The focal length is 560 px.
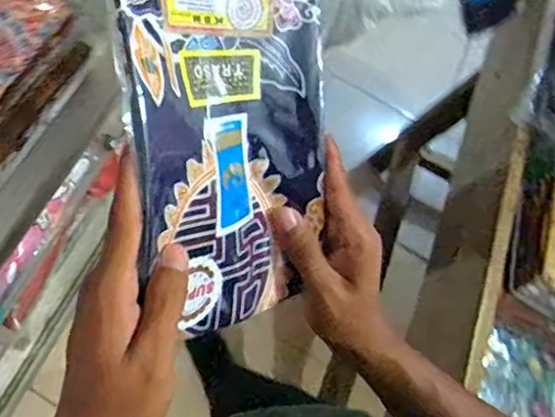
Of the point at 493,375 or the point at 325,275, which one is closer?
the point at 325,275

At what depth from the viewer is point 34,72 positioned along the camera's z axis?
1.254 feet

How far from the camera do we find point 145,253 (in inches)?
11.87

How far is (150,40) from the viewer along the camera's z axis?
29.0 centimetres

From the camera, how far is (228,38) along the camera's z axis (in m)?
0.358

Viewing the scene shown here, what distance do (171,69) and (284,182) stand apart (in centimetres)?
13.3

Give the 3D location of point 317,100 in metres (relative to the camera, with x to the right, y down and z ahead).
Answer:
(0.026, -0.077, 0.399)

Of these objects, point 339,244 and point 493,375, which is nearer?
point 339,244

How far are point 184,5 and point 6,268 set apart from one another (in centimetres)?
53.7

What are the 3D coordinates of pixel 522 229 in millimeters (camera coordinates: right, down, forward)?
(339, 22, 888)

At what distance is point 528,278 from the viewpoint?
0.878 m

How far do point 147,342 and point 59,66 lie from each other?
0.758 feet

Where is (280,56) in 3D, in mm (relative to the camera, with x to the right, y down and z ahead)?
(0, -106, 383)

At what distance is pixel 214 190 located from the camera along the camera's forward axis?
345mm

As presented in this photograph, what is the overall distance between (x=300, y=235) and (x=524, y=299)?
58.8 centimetres

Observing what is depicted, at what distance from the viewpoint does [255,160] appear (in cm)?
39.8

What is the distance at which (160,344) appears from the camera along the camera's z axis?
1.012ft

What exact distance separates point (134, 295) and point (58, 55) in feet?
0.689

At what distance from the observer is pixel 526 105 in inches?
37.95

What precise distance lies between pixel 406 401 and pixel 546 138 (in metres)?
0.638
